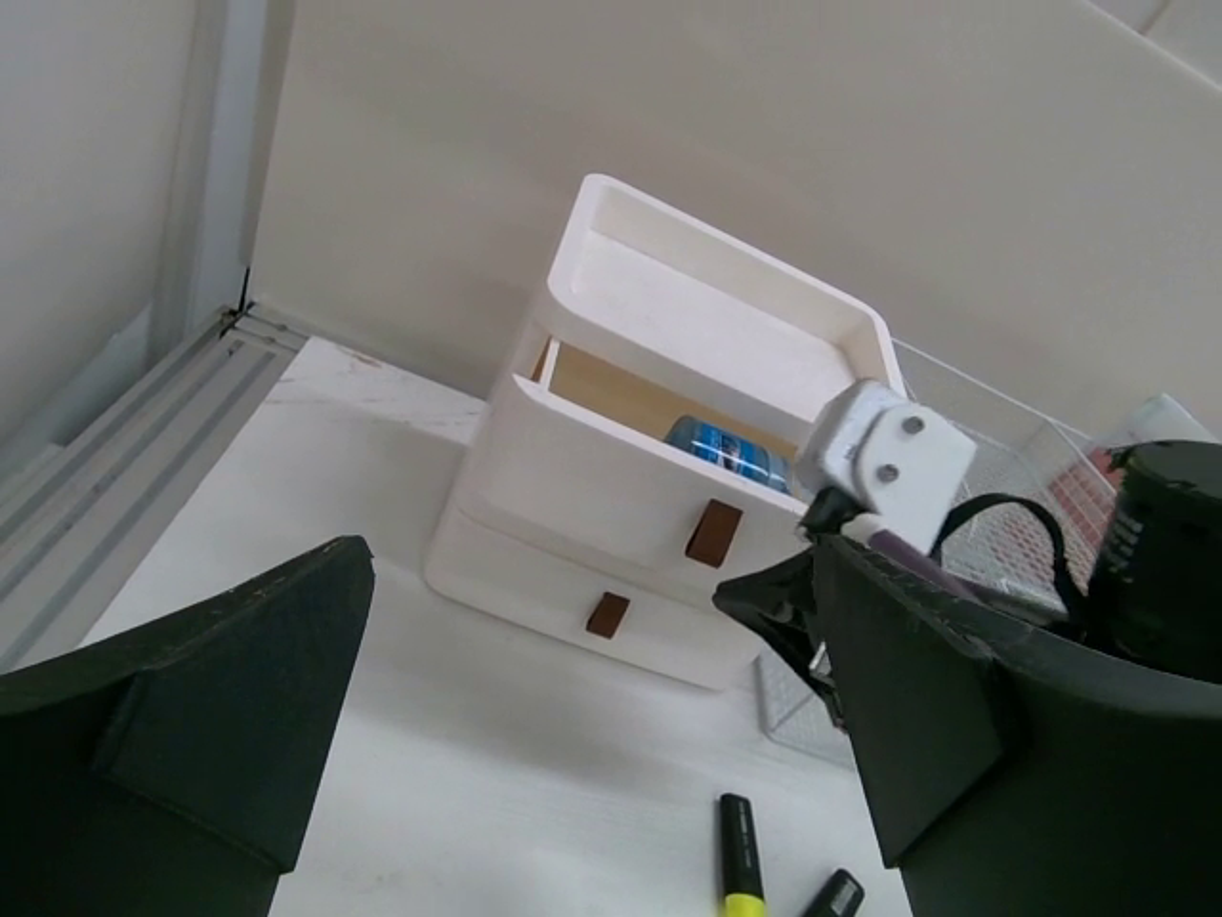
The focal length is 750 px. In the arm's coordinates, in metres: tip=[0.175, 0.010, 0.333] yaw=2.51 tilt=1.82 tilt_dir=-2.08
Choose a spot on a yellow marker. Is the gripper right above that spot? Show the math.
Yellow marker: pixel (739, 854)
Where the gripper would land: below the picture
Error right in the picture ≈ 0.242 m
Error up in the picture ≈ 0.140 m
Picture right, in the arm's axes = (cos(yaw), sin(yaw)) = (cos(2.51), sin(2.51)) = (-0.807, 0.590)
Picture up, in the arm's axes = (-sin(yaw), cos(yaw)) = (-0.590, -0.807)
Move = error right × picture right + error up × picture up = 0.242 × (-0.807, 0.590) + 0.140 × (-0.590, -0.807) = (-0.278, 0.030) m
Goal = tip + move = (0.175, 0.010) + (-0.278, 0.030) = (-0.103, 0.040) m
Length of the move = √((-0.278)² + 0.030²) = 0.280 m
Lined up (within 0.02 m)? 0.280 ≥ 0.02, so no
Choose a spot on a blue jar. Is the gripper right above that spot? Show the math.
Blue jar: pixel (697, 438)
Where the gripper would land: below the picture
Error right in the picture ≈ 0.105 m
Error up in the picture ≈ 0.249 m
Picture right, in the arm's axes = (cos(yaw), sin(yaw)) = (cos(2.51), sin(2.51)) = (-0.807, 0.590)
Picture up, in the arm's axes = (-sin(yaw), cos(yaw)) = (-0.590, -0.807)
Move = error right × picture right + error up × picture up = 0.105 × (-0.807, 0.590) + 0.249 × (-0.590, -0.807) = (-0.232, -0.139) m
Goal = tip + move = (0.175, 0.010) + (-0.232, -0.139) = (-0.057, -0.129) m
Length of the move = √((-0.232)² + (-0.139)²) = 0.270 m
Lined up (within 0.02 m)? 0.270 ≥ 0.02, so no
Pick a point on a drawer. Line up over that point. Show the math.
Drawer: pixel (482, 568)
Where the gripper would land: below the picture
Error right in the picture ≈ 0.031 m
Error up in the picture ≈ 0.288 m
Picture right, in the arm's axes = (cos(yaw), sin(yaw)) = (cos(2.51), sin(2.51)) = (-0.807, 0.590)
Picture up, in the arm's axes = (-sin(yaw), cos(yaw)) = (-0.590, -0.807)
Move = error right × picture right + error up × picture up = 0.031 × (-0.807, 0.590) + 0.288 × (-0.590, -0.807) = (-0.195, -0.214) m
Goal = tip + move = (0.175, 0.010) + (-0.195, -0.214) = (-0.020, -0.204) m
Length of the move = √((-0.195)² + (-0.214)²) = 0.290 m
Lined up before the move (within 0.02 m)? 0.290 ≥ 0.02, so no
